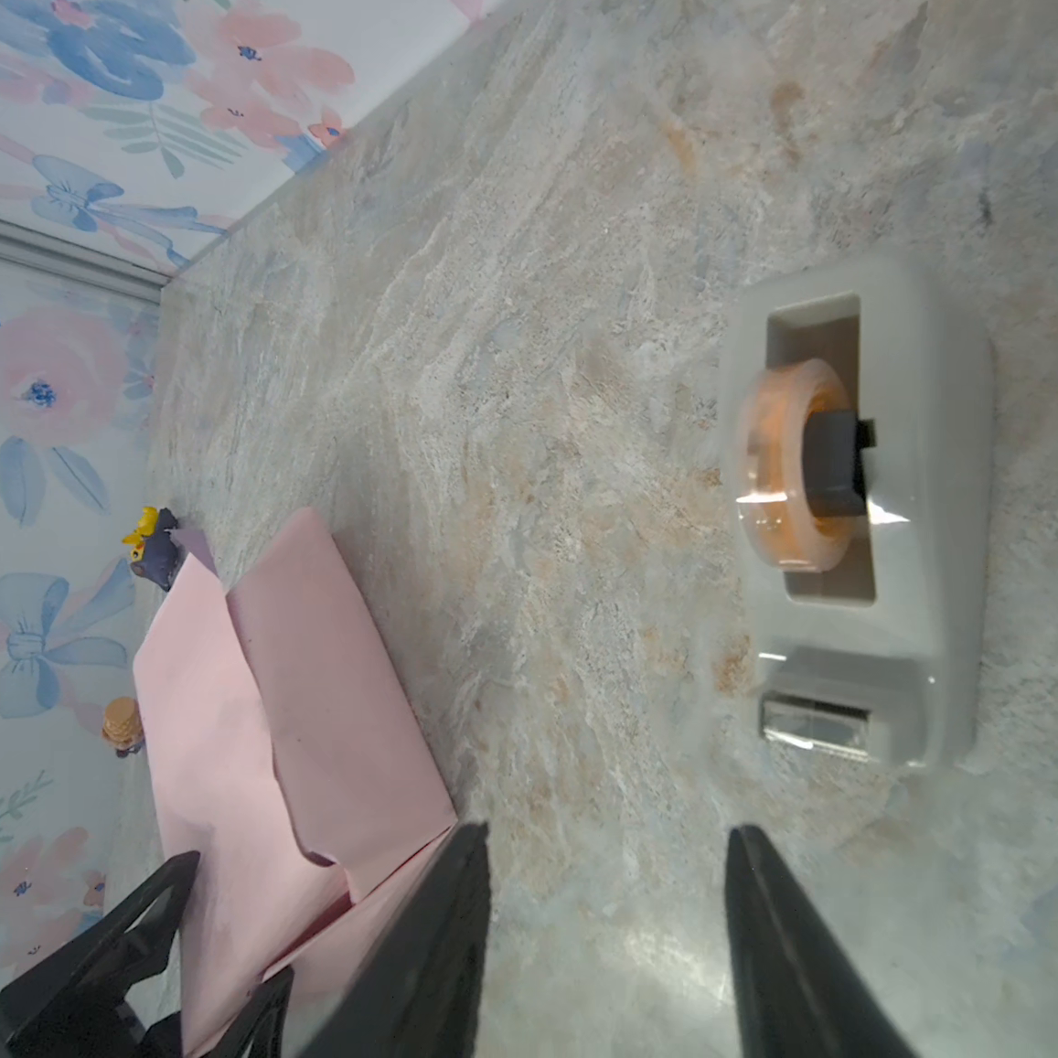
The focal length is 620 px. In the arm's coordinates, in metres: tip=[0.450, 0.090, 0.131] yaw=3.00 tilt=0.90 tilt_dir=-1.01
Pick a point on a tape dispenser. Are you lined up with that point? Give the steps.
Tape dispenser: pixel (858, 512)
Going straight down, the gripper lands at: (844, 746)
Gap right in the picture ≈ 0.022 m
Gap up in the picture ≈ 0.057 m
Picture right, in the arm's axes = (cos(yaw), sin(yaw)) = (cos(3.00), sin(3.00)) = (-0.990, 0.141)
Picture up, in the arm's axes = (-sin(yaw), cos(yaw)) = (-0.141, -0.990)
Move = gap right * picture right + gap up * picture up = 0.022 * (-0.990, 0.141) + 0.057 * (-0.141, -0.990) = (-0.030, -0.053) m
New position = tip + move = (0.450, 0.090) + (-0.030, -0.053) = (0.420, 0.037) m
Distance to move = sqrt((-0.030)^2 + (-0.053)^2) = 0.061 m
Lined up (within 0.02 m)? 0.061 >= 0.02, so no
